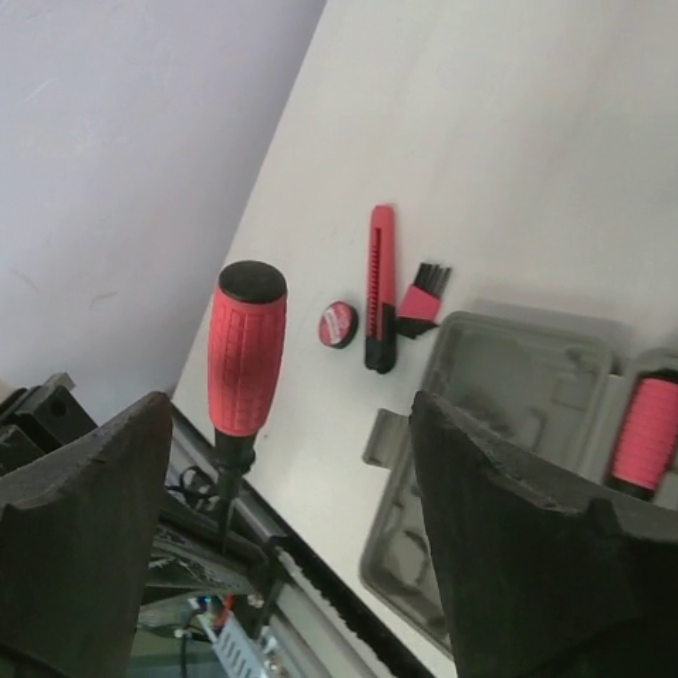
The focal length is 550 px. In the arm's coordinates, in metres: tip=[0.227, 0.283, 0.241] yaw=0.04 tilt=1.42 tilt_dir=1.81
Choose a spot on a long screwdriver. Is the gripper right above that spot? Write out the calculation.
Long screwdriver: pixel (246, 335)
Going straight down, the gripper lands at: (642, 489)
Error right in the picture ≈ 0.000 m
Error up in the picture ≈ 0.015 m
Picture right, in the arm's axes = (cos(yaw), sin(yaw)) = (cos(0.04), sin(0.04)) = (0.999, 0.040)
Picture up, in the arm's axes = (-sin(yaw), cos(yaw)) = (-0.040, 0.999)
Move = error right * picture right + error up * picture up = 0.000 * (0.999, 0.040) + 0.015 * (-0.040, 0.999) = (-0.001, 0.015) m
New position = tip + move = (0.227, 0.283) + (-0.001, 0.015) = (0.226, 0.298) m
Length of the move = sqrt((-0.001)^2 + 0.015^2) = 0.015 m
Lined up (within 0.02 m)? 0.015 < 0.02, so yes
